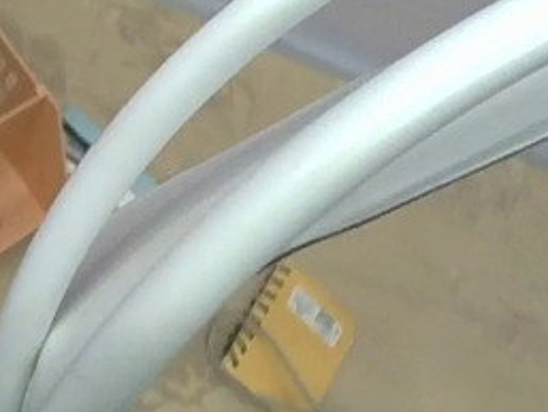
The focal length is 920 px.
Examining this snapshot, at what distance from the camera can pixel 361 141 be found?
82mm

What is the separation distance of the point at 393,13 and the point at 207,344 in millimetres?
329

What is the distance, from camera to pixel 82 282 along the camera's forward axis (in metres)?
0.107

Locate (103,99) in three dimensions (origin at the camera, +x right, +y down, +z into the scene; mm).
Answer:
(-129, -81, 683)

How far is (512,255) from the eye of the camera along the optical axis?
0.884 m

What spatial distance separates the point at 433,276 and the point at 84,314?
2.395ft

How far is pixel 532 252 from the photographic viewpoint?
90.1cm

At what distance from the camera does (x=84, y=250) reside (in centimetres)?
10.6

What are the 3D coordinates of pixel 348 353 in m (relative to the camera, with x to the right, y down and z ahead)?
(0.052, 0.112, 0.726)

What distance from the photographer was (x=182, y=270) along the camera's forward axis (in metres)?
0.082

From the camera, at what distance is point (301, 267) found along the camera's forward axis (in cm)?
73.8

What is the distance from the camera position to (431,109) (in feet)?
0.273

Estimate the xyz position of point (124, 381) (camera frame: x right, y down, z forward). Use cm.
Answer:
(-1.4, 1.6, 8.3)

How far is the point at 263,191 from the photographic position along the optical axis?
0.268 feet
